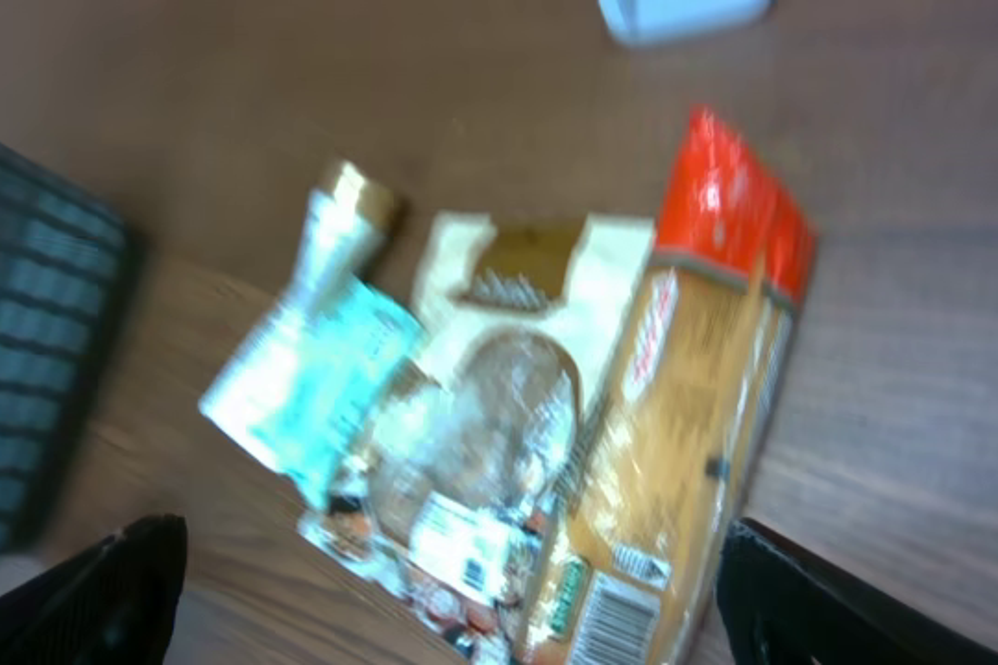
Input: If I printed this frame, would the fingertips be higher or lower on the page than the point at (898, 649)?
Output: higher
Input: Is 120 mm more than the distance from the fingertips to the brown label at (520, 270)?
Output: no
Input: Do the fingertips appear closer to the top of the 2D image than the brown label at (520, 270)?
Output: no
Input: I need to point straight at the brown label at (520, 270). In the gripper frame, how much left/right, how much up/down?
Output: right 39 mm, down 39 mm
